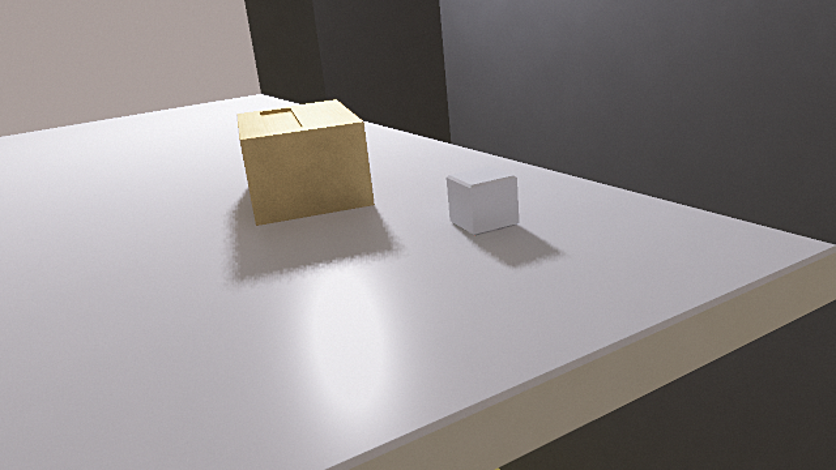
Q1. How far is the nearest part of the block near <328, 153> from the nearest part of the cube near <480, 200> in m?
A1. 0.069

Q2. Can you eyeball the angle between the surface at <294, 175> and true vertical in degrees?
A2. 0

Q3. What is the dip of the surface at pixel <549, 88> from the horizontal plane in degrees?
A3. 90

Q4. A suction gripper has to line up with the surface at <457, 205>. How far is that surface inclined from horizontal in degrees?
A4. 90

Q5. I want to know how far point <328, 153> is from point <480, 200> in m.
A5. 0.114

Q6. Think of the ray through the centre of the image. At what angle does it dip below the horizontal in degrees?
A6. 20

